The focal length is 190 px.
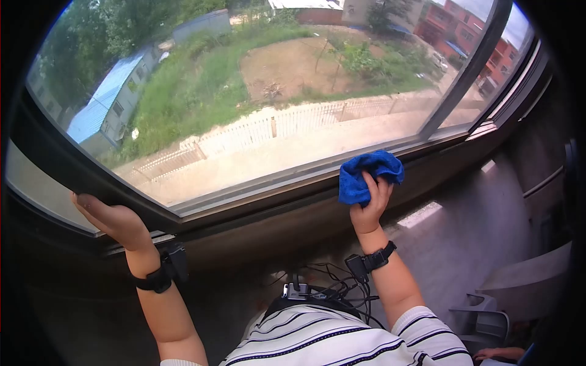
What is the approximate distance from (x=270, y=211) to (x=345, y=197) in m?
0.155

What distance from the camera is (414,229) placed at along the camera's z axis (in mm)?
1442

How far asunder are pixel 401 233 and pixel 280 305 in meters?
1.452

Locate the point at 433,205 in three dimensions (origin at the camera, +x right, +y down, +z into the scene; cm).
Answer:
(150.0, 20.3, 156.5)

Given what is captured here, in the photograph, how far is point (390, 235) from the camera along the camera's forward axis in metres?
1.459

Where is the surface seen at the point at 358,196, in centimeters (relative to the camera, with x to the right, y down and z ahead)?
(11.4, 1.6, 30.7)

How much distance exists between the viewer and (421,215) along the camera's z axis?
1.499 metres

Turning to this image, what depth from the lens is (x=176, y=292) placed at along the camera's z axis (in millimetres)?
235

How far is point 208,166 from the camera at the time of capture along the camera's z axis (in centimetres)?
44.7

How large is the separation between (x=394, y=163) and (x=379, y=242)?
0.166 meters

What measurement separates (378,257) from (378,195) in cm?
13.2

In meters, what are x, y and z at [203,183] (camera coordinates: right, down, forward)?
(-0.208, -0.008, 0.411)

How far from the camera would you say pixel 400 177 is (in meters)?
0.372

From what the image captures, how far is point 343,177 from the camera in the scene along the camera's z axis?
31.6 cm

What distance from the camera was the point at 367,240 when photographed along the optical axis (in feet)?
1.181

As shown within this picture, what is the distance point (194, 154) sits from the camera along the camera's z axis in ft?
17.550
